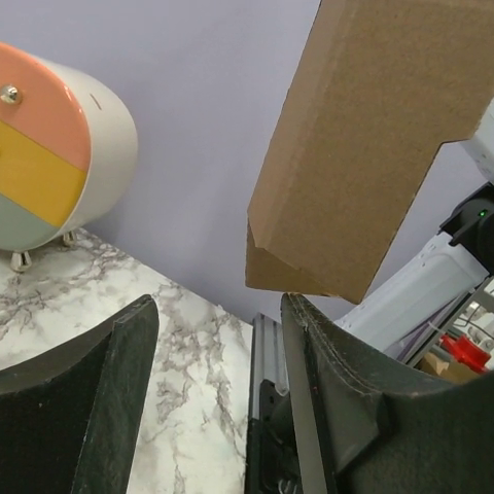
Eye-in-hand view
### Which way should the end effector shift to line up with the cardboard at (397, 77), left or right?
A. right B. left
A

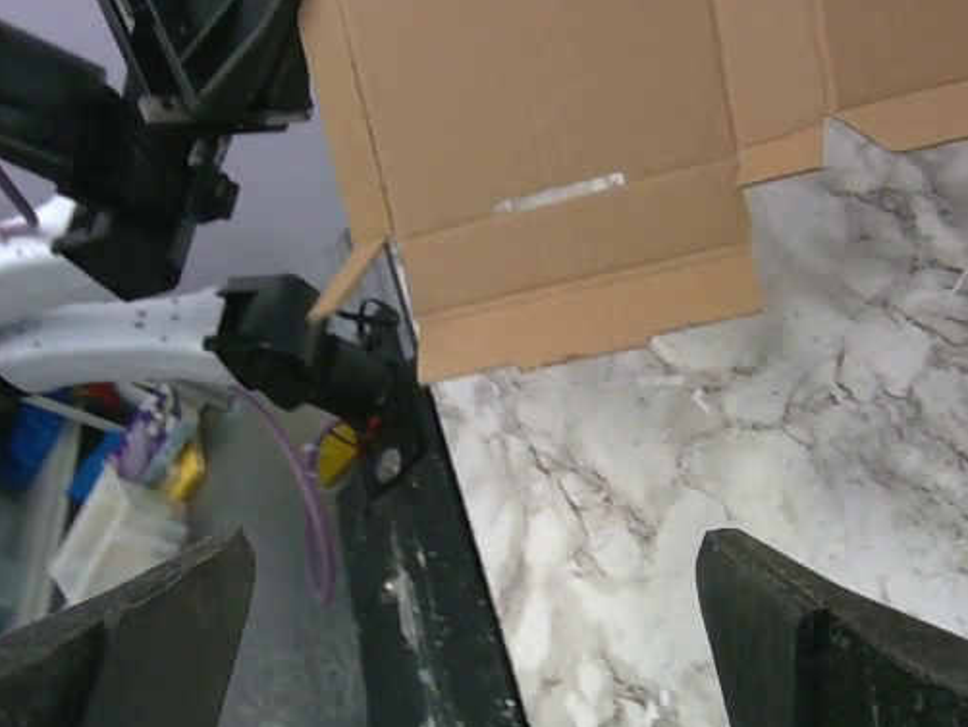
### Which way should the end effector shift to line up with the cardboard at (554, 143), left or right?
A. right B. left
A

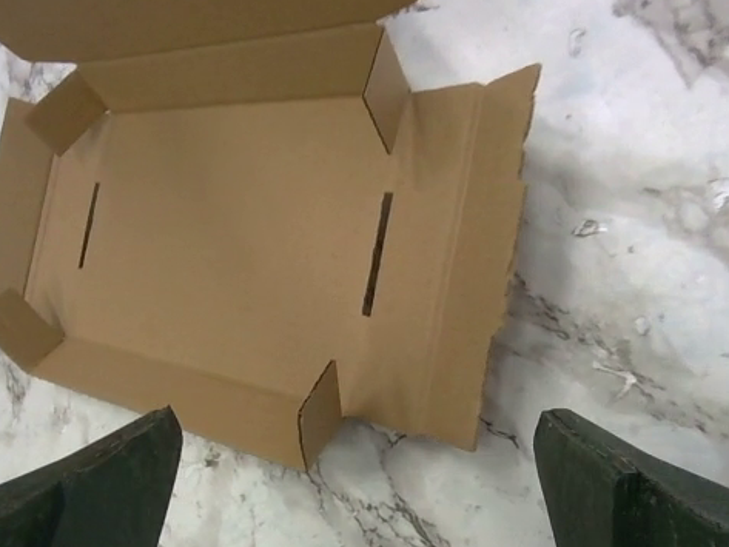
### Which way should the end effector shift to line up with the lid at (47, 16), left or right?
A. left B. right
A

